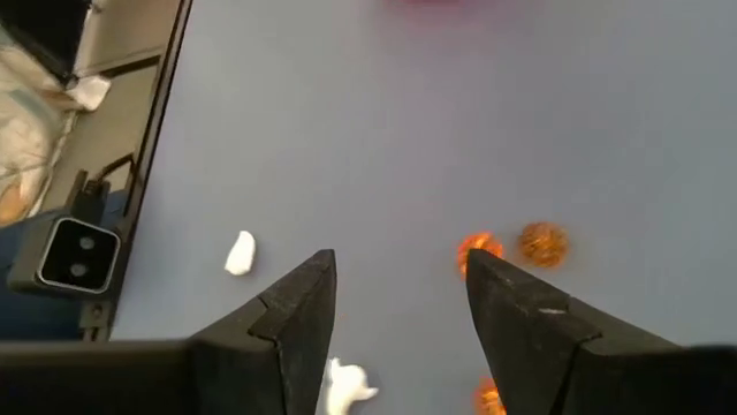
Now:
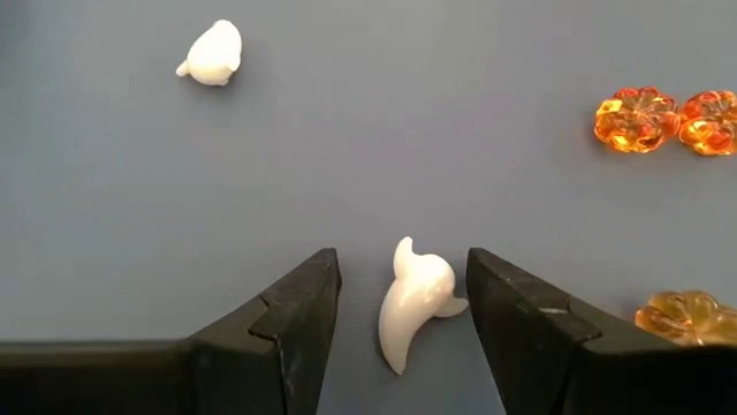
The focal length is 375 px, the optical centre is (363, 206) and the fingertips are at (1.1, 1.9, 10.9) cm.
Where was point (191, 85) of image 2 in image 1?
[231, 274]
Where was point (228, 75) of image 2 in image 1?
[247, 270]
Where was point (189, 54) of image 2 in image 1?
[229, 256]
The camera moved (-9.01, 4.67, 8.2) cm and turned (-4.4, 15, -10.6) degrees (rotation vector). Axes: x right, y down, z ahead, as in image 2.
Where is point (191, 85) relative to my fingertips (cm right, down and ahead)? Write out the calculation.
In image 1: (231, 274)
Lens distortion: small
Without the rotation = (231, 274) rotated by (4.4, -15, 10.6) degrees = (99, 214)
Shift in y = 214 - 85 = 129 px
Pixels from centre = 214 - 206 = 8 px
Depth = (focal length · move down - pixels from centre · move ahead) / shift = (375 · 4.67 - 8 · 8.2) / 129 = (1751.25 - 65.6) / 129 = 1685.65 / 129 = 13.1 cm
Right of the camera = (x - centre x) · depth / focal length = (191 - 363) · 13.1 / 375 = -6.0 cm
Down from the camera = (y - centre y) · depth / focal length = (85 - 206) · 13.1 / 375 = -4.2 cm
Offset = (right, down, depth) - fingertips = (-6.0, -4.2, 13.1) - (1.1, 1.9, 10.9) = (-7.1, -6.1, 2.2) cm
Is that point where the fingertips would close? no
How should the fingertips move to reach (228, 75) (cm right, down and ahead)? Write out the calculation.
In image 1: (247, 270)
Lens distortion: small
Without the rotation = (247, 270) rotated by (4.4, -15, 10.6) degrees = (120, 212)
Shift in y = 212 - 75 = 137 px
Pixels from centre = 212 - 206 = 6 px
Depth = (focal length · move down - pixels from centre · move ahead) / shift = (375 · 4.67 - 6 · 8.2) / 137 = (1751.25 - 49.2) / 137 = 1702.05 / 137 = 12.4 cm
Right of the camera = (x - centre x) · depth / focal length = (228 - 363) · 12.4 / 375 = -4.5 cm
Down from the camera = (y - centre y) · depth / focal length = (75 - 206) · 12.4 / 375 = -4.3 cm
Offset = (right, down, depth) - fingertips = (-4.5, -4.3, 12.4) - (1.1, 1.9, 10.9) = (-5.6, -6.2, 1.5) cm
Is that point where the fingertips would close? no
